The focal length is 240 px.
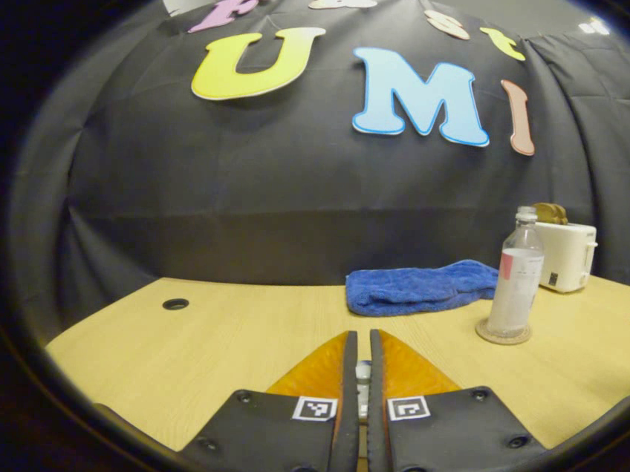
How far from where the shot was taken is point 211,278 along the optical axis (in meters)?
0.556

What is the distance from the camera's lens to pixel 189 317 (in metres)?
0.365

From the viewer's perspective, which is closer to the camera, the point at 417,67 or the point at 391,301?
the point at 391,301

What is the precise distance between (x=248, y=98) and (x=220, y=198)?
0.284 m

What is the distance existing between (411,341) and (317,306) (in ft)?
0.643

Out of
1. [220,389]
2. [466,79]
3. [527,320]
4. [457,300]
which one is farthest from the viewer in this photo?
[466,79]

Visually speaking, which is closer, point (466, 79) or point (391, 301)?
point (391, 301)

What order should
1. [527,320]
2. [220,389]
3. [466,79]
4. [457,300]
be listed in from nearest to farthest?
1. [220,389]
2. [527,320]
3. [457,300]
4. [466,79]

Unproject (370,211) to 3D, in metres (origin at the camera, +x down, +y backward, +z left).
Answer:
(-0.059, -0.495, -0.118)

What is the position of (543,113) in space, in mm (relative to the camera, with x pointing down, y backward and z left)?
(-465, -390, -709)

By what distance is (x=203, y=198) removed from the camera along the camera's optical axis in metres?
0.516

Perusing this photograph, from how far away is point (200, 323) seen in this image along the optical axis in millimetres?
346

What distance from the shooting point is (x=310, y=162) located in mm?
490

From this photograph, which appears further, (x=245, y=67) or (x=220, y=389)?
(x=245, y=67)

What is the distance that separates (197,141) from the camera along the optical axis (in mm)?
493

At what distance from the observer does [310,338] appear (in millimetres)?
318

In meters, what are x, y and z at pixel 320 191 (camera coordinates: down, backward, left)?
(-0.108, -0.497, -0.010)

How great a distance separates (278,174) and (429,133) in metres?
0.361

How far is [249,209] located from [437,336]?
45.7 centimetres

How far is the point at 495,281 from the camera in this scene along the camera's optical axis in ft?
1.231

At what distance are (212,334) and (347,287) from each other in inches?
11.08

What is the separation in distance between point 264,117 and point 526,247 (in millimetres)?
576

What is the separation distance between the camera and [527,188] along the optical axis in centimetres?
44.3
